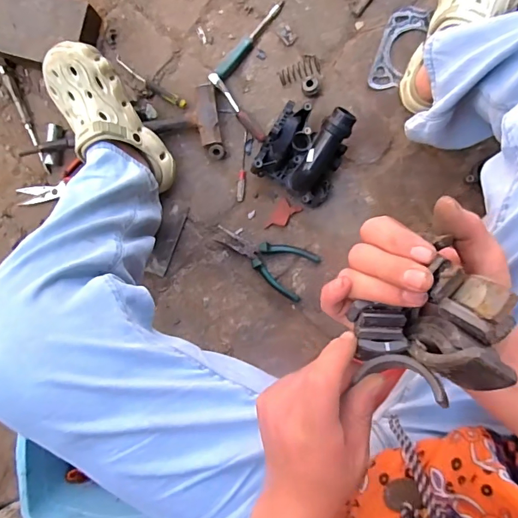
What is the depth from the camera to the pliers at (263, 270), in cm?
74.9
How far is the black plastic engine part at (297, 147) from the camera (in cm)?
69.7
